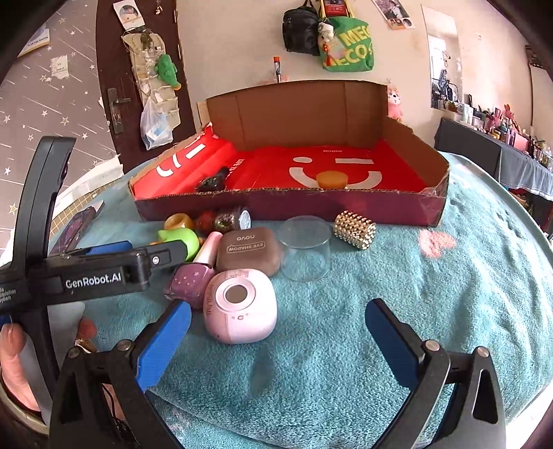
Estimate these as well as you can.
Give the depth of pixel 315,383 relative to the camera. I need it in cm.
9.3 centimeters

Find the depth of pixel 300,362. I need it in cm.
10.4 centimeters

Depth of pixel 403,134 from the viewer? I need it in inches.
9.0 inches

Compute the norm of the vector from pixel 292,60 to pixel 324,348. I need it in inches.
58.1 inches

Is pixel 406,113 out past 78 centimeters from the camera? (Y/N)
Y

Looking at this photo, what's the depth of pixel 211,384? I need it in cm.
9.6 centimeters

